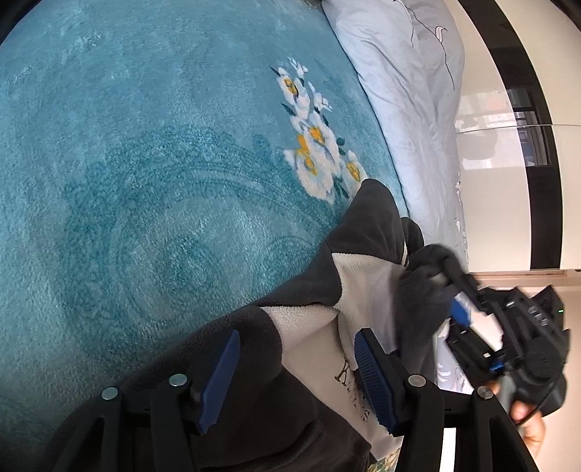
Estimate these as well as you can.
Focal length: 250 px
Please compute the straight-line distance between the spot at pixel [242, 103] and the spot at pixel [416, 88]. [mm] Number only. 464
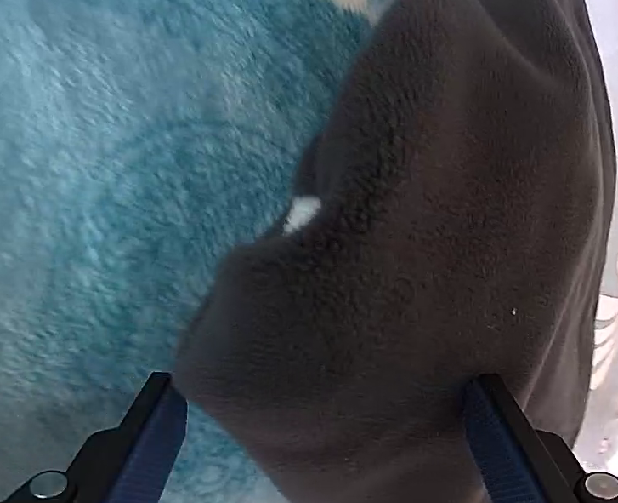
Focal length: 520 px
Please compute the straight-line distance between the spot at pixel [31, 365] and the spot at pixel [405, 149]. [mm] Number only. 99
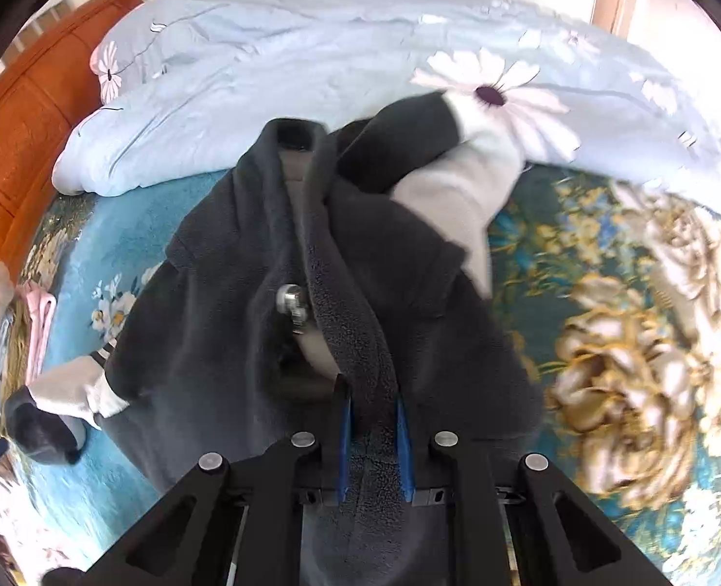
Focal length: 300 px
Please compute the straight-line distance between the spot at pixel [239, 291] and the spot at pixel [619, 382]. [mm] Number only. 285
